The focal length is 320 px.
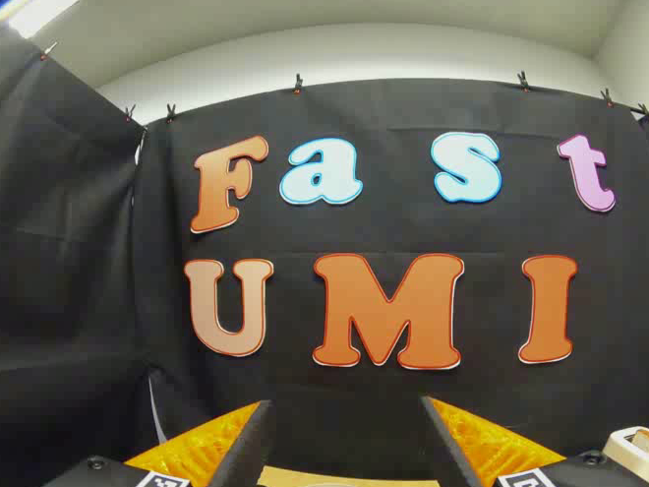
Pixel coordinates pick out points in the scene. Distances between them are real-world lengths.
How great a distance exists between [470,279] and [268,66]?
149.7cm

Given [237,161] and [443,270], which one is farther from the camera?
[237,161]

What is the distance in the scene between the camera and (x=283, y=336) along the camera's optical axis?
76.4 centimetres

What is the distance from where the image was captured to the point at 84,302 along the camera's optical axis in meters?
0.715

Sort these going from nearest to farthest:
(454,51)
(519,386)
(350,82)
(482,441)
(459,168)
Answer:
(482,441) → (519,386) → (459,168) → (350,82) → (454,51)

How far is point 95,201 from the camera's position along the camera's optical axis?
0.834 metres

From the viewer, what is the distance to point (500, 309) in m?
0.626

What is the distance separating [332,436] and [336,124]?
39.67 inches

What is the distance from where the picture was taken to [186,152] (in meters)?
1.046

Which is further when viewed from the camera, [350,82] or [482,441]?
[350,82]

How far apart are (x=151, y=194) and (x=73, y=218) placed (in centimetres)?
34.9

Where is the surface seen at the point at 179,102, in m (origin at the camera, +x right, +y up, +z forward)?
(-0.661, 0.738, 1.189)

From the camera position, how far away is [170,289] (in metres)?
0.946

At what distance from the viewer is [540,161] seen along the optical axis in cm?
69.4

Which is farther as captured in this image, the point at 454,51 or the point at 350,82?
the point at 454,51

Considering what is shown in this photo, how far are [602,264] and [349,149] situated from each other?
77.5 centimetres

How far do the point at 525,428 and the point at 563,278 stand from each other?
41.8cm

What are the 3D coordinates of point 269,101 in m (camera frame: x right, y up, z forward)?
(-0.199, 0.580, 1.012)

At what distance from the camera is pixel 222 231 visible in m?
0.896

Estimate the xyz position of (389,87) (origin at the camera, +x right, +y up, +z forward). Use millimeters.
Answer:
(206, 591, 903)

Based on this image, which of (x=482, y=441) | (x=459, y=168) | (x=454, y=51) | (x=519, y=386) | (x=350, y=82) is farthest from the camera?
(x=454, y=51)

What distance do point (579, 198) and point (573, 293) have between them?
0.303m

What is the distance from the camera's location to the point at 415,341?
2.162ft
